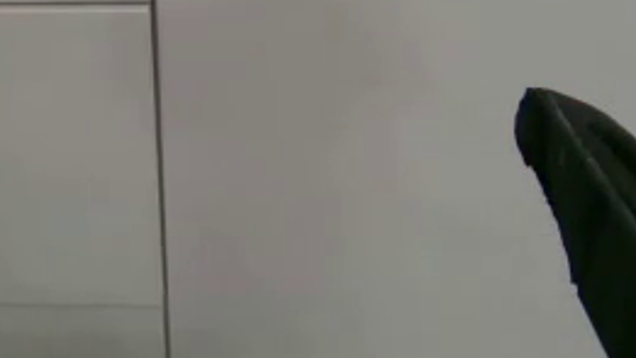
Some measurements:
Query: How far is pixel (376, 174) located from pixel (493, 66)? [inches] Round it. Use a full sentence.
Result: Pixel (376, 174) and pixel (493, 66) are 3 inches apart.
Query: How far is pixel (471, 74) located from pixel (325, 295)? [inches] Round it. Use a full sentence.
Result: Pixel (471, 74) and pixel (325, 295) are 7 inches apart.
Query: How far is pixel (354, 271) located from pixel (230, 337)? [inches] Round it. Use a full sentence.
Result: Pixel (354, 271) and pixel (230, 337) are 4 inches apart.
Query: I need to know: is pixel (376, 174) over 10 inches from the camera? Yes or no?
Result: Yes
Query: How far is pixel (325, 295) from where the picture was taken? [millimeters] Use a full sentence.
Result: The estimated depth of pixel (325, 295) from the camera is 493 millimeters.
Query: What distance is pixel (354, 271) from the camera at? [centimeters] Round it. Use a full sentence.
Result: In camera coordinates, pixel (354, 271) has a depth of 48 centimeters.
